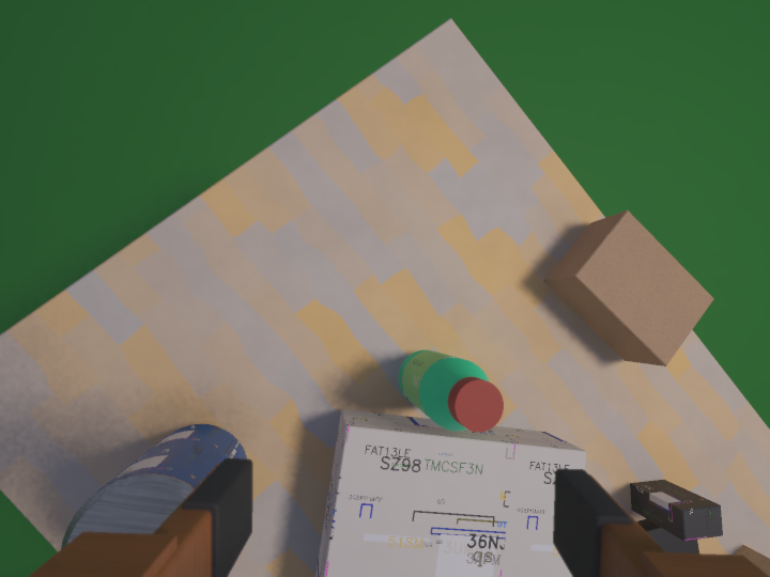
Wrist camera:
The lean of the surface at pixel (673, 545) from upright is 90°.
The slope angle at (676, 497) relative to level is 90°.
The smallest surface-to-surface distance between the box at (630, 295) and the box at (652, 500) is 4 in.
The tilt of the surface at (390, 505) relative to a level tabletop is 0°.
